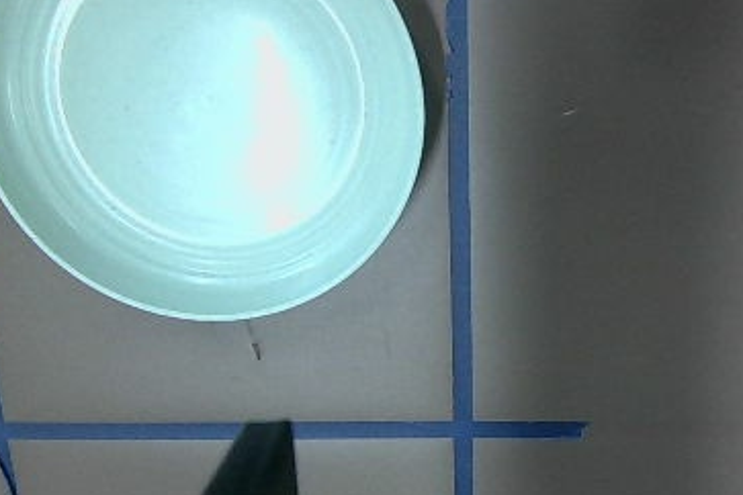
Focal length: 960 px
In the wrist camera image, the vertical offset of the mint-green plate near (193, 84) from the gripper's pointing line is 0.037 meters up.
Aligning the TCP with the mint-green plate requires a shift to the left.
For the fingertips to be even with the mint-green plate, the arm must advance 0.278 meters.
